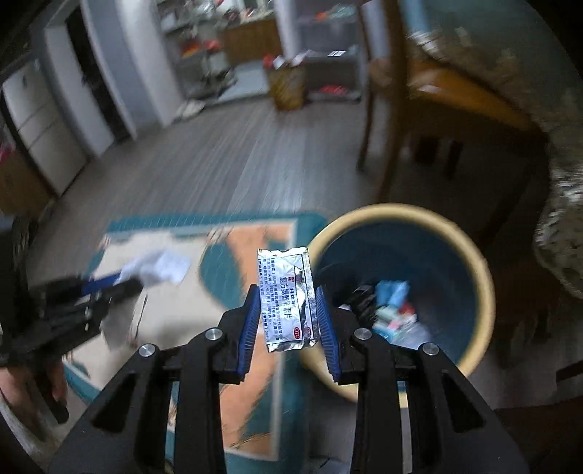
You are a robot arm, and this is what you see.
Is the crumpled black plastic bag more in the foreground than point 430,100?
I can't tell, because I don't see any crumpled black plastic bag.

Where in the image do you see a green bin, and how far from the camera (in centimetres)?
I don't see a green bin.

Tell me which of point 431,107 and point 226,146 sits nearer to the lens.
Point 431,107

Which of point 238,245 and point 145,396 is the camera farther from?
Point 238,245

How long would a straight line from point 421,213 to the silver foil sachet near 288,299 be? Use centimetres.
About 25.7 cm

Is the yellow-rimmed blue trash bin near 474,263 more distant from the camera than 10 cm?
Yes

